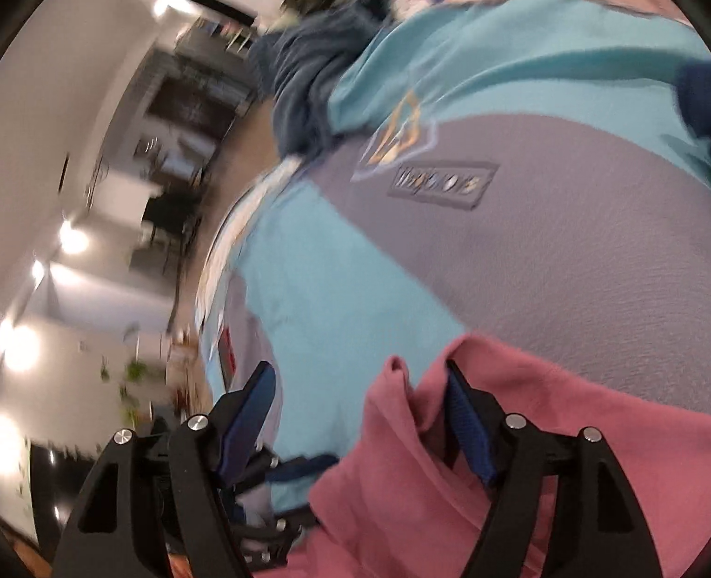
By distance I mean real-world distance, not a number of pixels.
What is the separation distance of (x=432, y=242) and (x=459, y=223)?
2.9 centimetres

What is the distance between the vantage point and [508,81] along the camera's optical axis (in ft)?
0.67

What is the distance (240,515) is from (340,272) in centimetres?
31.4

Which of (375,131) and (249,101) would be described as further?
(249,101)

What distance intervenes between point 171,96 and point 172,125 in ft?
1.81

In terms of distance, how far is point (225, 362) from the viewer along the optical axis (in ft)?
2.00

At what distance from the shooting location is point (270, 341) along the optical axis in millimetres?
465

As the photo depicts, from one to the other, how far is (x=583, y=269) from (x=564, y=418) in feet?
0.24

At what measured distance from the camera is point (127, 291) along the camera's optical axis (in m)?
2.99

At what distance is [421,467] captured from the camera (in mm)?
99

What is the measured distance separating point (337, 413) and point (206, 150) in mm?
5365

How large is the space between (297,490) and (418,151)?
0.37 metres

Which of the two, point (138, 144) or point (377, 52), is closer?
point (377, 52)

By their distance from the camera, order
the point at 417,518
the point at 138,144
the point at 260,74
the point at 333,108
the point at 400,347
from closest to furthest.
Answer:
1. the point at 417,518
2. the point at 400,347
3. the point at 333,108
4. the point at 260,74
5. the point at 138,144

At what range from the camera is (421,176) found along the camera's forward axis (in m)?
0.27

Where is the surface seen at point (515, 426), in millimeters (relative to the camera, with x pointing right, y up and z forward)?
(48, -41, 69)

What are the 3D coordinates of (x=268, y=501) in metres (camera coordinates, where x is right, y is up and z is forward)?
(-0.095, -0.230, 0.237)

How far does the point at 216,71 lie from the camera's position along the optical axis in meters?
3.01

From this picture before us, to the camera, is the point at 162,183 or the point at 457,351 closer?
the point at 457,351

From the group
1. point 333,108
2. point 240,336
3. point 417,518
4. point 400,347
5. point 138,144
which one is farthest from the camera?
point 138,144

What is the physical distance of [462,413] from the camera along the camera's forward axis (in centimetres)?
9.0

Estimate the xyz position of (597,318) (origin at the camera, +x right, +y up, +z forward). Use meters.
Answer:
(0.110, -0.013, 0.095)

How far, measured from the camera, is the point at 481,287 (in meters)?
0.15
